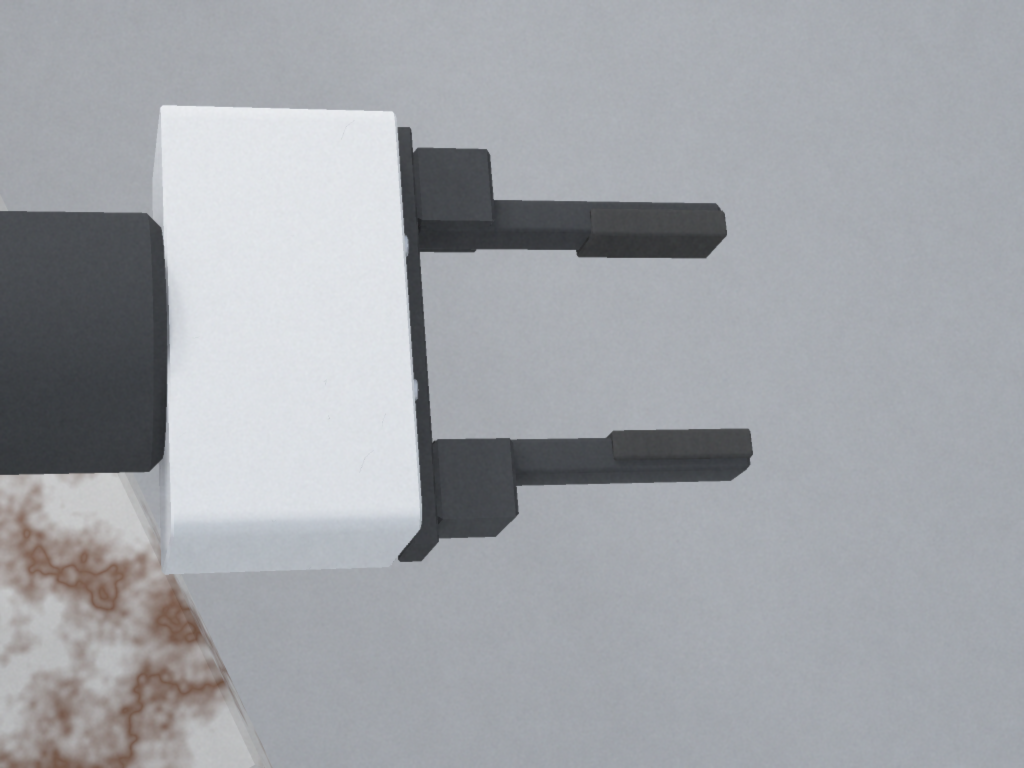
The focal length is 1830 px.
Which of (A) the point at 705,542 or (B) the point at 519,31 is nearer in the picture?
(A) the point at 705,542

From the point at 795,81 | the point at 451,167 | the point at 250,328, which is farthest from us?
the point at 795,81

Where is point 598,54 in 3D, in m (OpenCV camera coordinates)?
(0.069, -0.263, 1.461)

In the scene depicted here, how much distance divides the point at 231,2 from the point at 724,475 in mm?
1127

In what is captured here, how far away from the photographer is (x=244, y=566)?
417 mm

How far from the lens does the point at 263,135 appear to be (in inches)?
16.11

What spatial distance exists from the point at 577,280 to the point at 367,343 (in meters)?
1.013

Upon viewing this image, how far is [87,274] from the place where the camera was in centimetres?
38.6

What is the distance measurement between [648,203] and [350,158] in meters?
0.077

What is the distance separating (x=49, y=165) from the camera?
143.8 centimetres

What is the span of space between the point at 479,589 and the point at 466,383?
15.8 centimetres

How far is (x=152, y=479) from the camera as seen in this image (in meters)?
1.366

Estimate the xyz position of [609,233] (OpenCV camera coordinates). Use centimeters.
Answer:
(2.3, -3.6, 43.9)

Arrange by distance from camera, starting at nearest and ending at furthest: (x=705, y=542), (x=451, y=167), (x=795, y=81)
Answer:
(x=451, y=167) → (x=705, y=542) → (x=795, y=81)

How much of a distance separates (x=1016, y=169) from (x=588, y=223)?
1.067m

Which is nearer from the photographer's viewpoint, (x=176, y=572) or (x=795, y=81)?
(x=176, y=572)

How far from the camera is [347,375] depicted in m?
0.397

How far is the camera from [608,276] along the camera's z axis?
1.408 meters

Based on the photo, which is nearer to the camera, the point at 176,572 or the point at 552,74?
the point at 176,572

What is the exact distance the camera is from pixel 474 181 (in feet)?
1.418

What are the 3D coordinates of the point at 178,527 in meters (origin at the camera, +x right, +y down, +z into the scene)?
(-0.069, 0.030, 0.381)

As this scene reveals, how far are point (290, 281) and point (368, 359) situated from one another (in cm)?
2.4

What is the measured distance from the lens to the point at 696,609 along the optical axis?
4.379 feet
